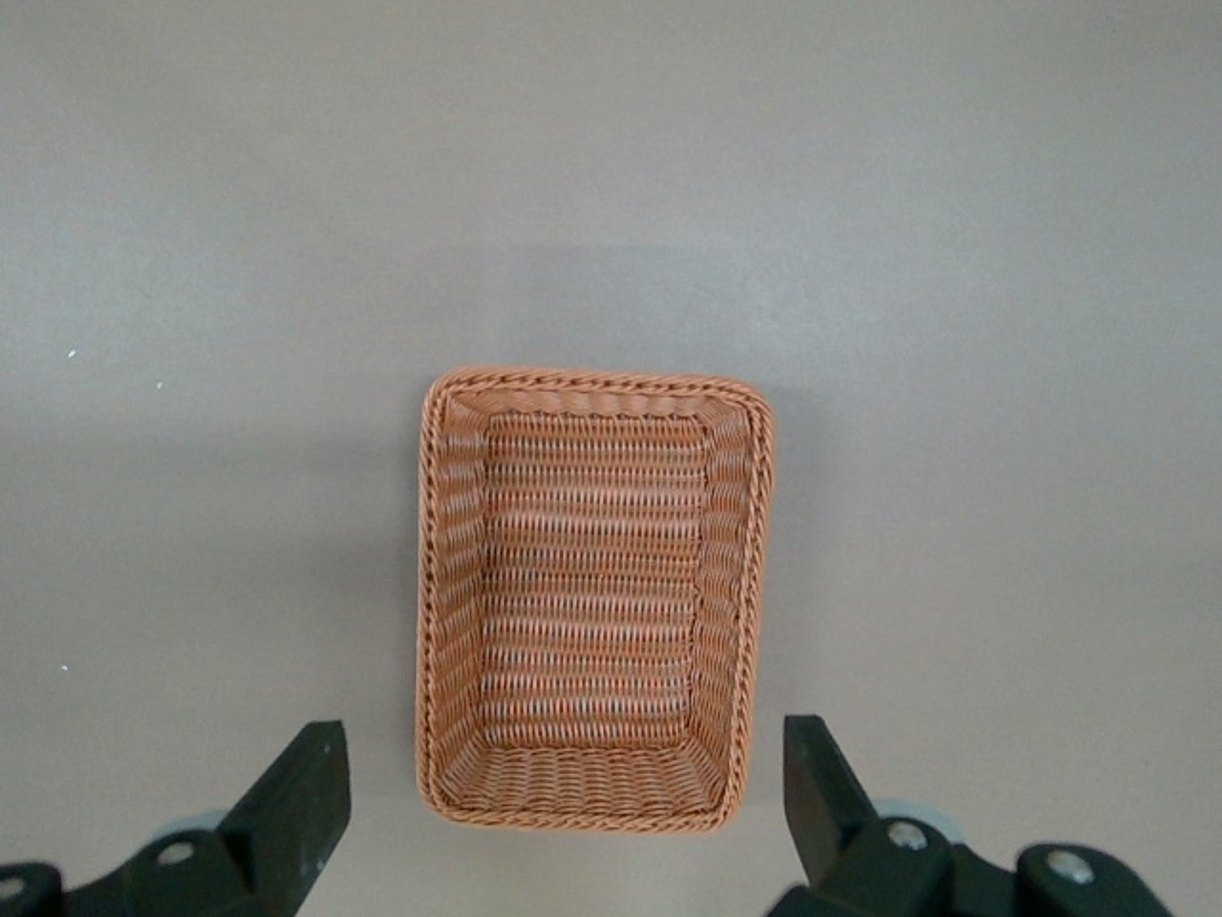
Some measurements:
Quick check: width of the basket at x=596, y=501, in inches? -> Close to 10 inches.
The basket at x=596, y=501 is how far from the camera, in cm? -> 57 centimeters or so.
